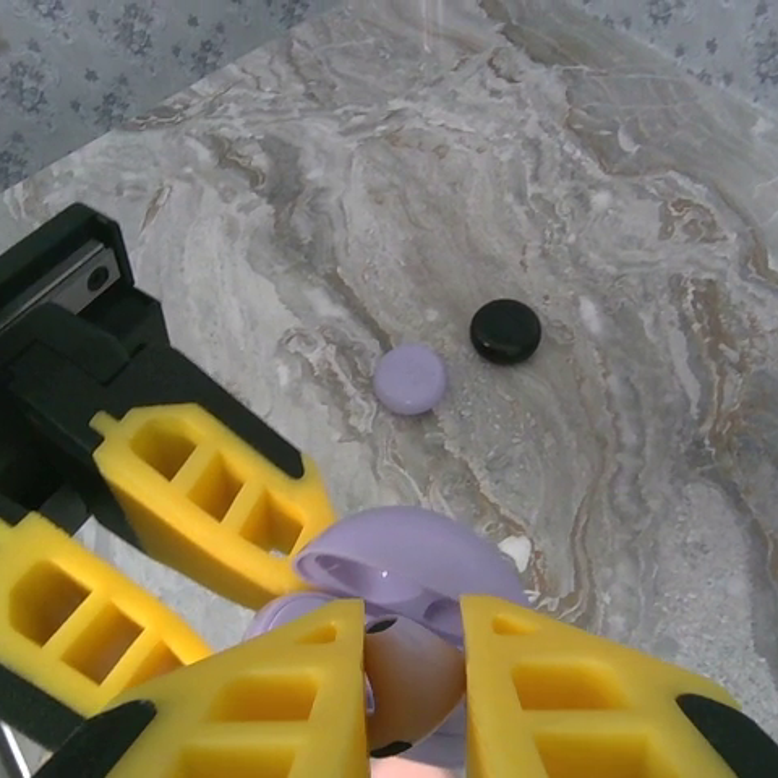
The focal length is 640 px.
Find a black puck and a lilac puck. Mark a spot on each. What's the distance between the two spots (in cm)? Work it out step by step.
Black puck: at (504, 329), depth ≈ 43.4 cm
Lilac puck: at (410, 380), depth ≈ 42.4 cm
Gap in the image plane ≈ 7.3 cm
Depth gap = 43.4 − 42.4 = 1.0 cm
Distance = √(gap in the image plane² + depth gap²) = √(7.3² + 1.0²) = 7.4 cm
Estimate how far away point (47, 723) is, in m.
0.094
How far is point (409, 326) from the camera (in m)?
0.464
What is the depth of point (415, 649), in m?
0.087
